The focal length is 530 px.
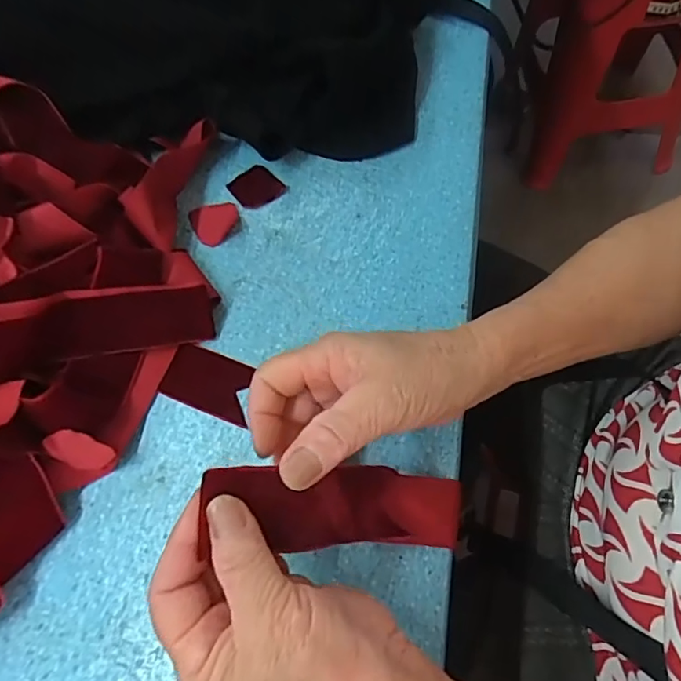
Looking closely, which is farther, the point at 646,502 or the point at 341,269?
the point at 341,269

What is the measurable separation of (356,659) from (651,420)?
246 millimetres

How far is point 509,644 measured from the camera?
381mm

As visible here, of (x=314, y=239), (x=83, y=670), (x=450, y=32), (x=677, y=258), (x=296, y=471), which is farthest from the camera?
(x=450, y=32)

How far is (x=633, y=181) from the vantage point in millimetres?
1280

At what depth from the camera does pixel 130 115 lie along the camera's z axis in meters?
0.418

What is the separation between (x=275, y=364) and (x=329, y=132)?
206mm

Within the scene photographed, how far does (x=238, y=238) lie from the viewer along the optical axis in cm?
40.4

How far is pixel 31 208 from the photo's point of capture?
0.350 meters

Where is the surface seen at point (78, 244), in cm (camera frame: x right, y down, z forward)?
(-15.4, -6.0, 35.4)

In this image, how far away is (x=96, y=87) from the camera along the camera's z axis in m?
0.413

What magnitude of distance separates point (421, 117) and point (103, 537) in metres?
0.368

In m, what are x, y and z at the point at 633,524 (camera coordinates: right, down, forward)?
(0.181, 0.114, 0.301)

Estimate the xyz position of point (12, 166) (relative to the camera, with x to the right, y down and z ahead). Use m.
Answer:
(-0.196, -0.109, 0.364)

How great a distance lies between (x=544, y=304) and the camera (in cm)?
28.3

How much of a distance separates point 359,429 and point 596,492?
22.3cm

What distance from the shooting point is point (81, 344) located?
0.360 m

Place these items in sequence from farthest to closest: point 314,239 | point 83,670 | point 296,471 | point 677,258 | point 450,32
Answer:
point 450,32 → point 314,239 → point 83,670 → point 677,258 → point 296,471

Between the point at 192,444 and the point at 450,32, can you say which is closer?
the point at 192,444

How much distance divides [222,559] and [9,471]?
0.573ft

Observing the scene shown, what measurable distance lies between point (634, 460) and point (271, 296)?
270 millimetres

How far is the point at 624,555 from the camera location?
303mm

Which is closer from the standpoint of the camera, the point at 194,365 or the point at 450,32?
the point at 194,365
